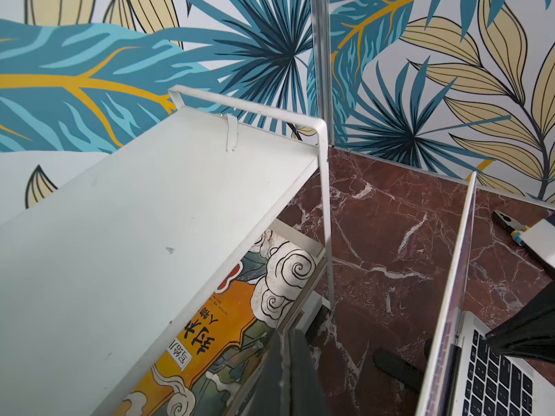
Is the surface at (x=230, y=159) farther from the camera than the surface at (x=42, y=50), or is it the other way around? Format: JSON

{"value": "surface at (x=42, y=50)"}

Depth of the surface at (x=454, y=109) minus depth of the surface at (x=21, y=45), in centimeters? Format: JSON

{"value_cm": 28.0}

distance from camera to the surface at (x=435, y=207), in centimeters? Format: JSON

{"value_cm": 53.9}

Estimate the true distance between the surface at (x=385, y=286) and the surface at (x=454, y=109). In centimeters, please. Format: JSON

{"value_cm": 42.6}

